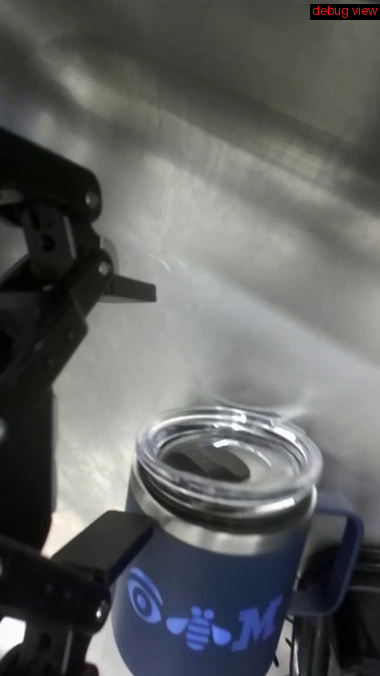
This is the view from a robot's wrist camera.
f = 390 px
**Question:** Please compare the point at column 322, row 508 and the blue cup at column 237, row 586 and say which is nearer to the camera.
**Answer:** the blue cup at column 237, row 586

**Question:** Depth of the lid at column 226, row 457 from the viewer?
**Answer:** 188 millimetres

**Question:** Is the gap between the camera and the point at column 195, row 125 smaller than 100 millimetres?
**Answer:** no

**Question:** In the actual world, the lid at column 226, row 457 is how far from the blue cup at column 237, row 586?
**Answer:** 53 millimetres

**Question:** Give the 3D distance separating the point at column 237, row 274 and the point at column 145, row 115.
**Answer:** 102 millimetres

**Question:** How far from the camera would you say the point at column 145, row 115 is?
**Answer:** 216 millimetres

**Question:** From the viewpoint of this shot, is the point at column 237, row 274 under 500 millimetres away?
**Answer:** yes

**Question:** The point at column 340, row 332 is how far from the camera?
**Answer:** 201 millimetres

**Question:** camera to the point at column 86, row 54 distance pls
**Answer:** 218 millimetres

